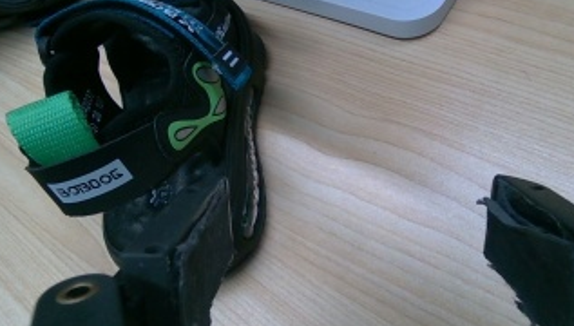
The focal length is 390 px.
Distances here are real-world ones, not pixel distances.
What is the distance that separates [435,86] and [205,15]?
0.121m

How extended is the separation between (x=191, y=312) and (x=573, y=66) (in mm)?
212

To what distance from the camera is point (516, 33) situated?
203 mm

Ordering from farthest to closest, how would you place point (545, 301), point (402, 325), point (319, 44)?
point (319, 44), point (402, 325), point (545, 301)

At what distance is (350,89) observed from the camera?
8.48 inches

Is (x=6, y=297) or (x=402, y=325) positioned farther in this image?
(x=6, y=297)

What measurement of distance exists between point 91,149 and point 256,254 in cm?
8.7

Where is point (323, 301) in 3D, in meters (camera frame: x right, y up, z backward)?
(0.016, -0.059, -0.166)

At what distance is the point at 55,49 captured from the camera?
16.6 cm

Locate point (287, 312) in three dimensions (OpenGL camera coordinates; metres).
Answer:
(0.000, -0.064, -0.168)

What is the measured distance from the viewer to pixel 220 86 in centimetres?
18.2

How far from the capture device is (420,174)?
0.181 meters

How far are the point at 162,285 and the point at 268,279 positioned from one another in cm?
11.5

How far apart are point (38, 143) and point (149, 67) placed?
9.4 cm

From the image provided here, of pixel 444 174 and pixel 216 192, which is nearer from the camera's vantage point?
pixel 216 192

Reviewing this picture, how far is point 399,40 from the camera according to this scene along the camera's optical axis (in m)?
0.223

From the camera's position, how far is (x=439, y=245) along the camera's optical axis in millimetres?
163

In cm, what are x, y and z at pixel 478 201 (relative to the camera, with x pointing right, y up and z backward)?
(8.5, -1.7, -16.6)

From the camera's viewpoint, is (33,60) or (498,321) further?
(33,60)

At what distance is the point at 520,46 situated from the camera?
19.9cm

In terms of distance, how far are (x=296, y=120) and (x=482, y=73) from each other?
0.102 meters

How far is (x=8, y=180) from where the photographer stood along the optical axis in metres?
0.251

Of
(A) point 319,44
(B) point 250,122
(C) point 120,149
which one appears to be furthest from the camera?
(A) point 319,44
